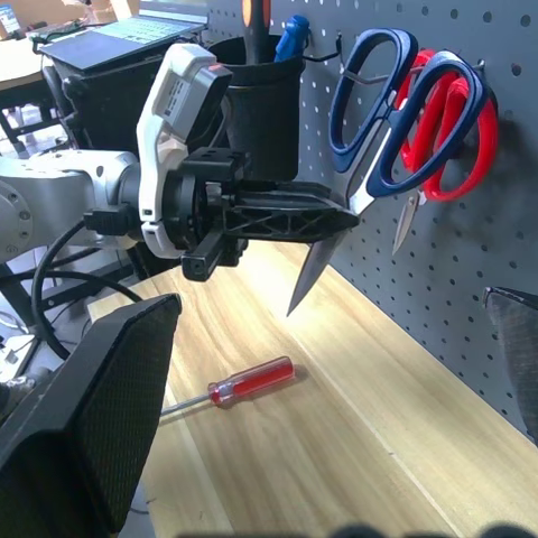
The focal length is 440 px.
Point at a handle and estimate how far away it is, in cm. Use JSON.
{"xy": [446, 62], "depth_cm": 20.7}
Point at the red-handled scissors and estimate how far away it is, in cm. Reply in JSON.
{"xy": [446, 101], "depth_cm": 24.2}
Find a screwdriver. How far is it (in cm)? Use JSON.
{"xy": [277, 370], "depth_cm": 42.4}
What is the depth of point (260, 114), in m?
0.37
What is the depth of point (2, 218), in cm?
25.1
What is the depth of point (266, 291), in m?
0.54
